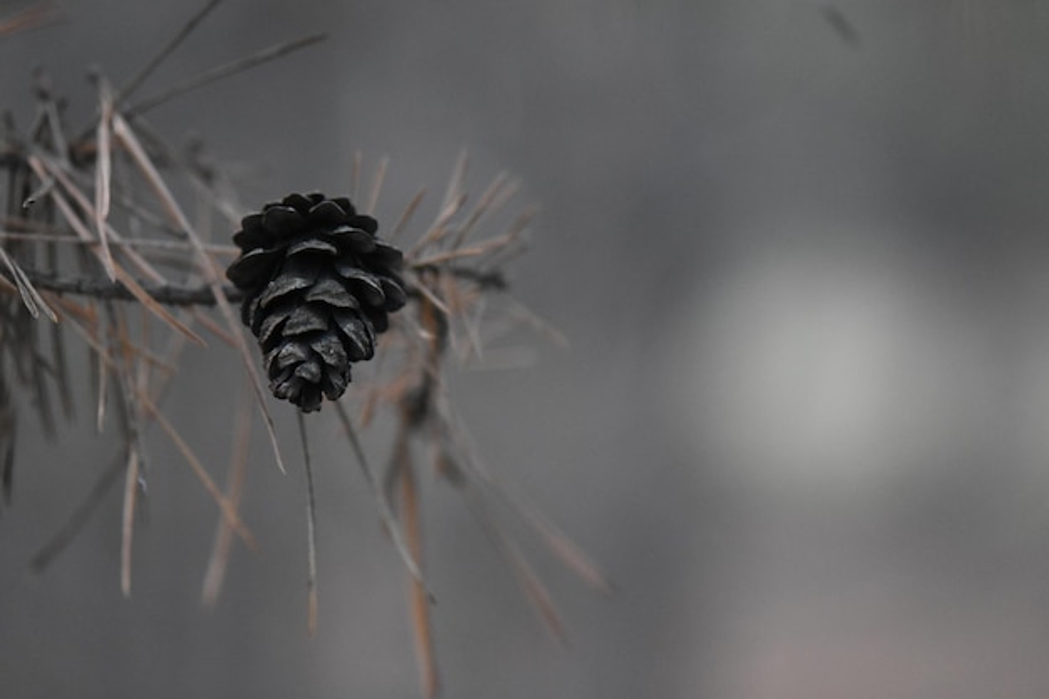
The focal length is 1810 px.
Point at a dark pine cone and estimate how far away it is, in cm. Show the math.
Location: (314, 292)
Edges: (312, 195), (317, 409)
Apparent size = sqrt((317 - 312)^2 + (409 - 195)^2) = 214 px
True size: about 3.8 cm
Depth = focal length * true size / apparent size = 1810 * 3.8 / 214 = 32.1 cm
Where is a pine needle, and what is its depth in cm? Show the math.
Location: (205, 269)
Edges: (118, 114), (285, 470)
Apparent size = sqrt((285 - 118)^2 + (470 - 114)^2) = 393 px
True size: about 8.2 cm
Depth = focal length * true size / apparent size = 1810 * 8.2 / 393 = 37.8 cm
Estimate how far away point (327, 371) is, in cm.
30.8
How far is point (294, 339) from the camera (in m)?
0.308
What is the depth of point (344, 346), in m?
0.312
